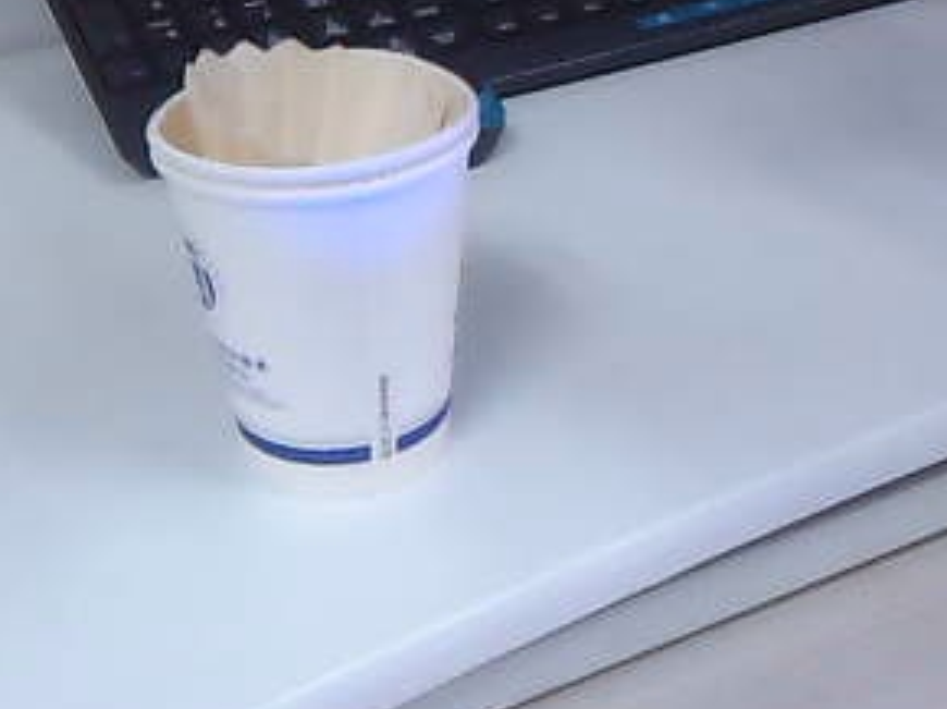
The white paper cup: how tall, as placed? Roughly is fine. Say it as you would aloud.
Nine centimetres.
